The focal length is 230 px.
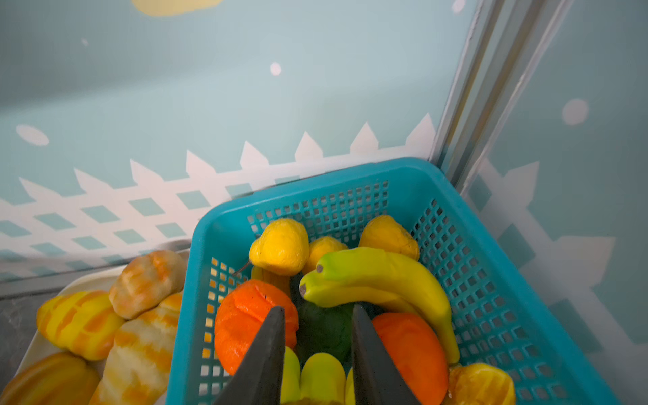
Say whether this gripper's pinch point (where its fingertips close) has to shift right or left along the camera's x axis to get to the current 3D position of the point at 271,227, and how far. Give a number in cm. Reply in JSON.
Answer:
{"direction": "left", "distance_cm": 4.9}

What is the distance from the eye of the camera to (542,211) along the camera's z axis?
0.560ft

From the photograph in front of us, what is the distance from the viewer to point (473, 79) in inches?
7.43

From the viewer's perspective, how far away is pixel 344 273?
0.553 ft

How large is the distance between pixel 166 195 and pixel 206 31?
0.620ft

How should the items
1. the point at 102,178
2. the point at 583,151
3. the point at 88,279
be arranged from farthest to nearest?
the point at 88,279 → the point at 102,178 → the point at 583,151

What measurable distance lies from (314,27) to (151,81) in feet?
0.45

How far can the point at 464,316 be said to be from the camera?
0.21m

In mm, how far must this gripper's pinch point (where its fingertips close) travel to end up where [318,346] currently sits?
124

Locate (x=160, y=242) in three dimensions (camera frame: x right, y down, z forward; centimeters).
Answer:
(-23.7, 6.8, 34.0)

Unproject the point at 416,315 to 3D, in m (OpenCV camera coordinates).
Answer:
(0.097, 0.114, 0.226)

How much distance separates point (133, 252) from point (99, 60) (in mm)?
281

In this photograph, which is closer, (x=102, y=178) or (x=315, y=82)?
(x=315, y=82)

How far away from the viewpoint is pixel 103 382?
214 mm

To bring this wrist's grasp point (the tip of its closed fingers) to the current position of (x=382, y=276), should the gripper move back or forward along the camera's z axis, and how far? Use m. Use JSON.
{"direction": "forward", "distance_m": 0.095}

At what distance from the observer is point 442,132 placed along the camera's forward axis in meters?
0.24

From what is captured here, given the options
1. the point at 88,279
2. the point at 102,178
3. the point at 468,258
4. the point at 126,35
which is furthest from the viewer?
the point at 88,279

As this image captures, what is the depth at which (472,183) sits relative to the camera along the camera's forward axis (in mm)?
241

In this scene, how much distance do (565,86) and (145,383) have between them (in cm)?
40.5

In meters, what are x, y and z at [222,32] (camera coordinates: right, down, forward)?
(-0.070, -0.109, 0.165)

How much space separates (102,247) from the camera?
336 millimetres

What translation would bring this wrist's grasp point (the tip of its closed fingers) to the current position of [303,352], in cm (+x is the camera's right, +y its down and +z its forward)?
(-0.3, -0.5, -2.6)

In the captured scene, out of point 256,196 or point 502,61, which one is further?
point 256,196

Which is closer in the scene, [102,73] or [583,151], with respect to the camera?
[583,151]

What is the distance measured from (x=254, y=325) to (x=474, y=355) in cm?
19.7

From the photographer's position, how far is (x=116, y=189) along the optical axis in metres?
0.26

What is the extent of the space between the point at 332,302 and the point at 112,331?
0.860ft
